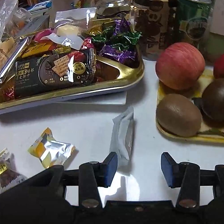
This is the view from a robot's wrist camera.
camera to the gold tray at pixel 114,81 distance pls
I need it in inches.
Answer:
about 8.7 in
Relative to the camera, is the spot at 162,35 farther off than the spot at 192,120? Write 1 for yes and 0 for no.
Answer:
1
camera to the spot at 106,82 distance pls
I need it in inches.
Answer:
about 8.7 in
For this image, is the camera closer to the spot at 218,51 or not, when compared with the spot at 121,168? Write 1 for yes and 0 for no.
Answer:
0
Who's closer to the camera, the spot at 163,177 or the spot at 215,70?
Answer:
the spot at 163,177
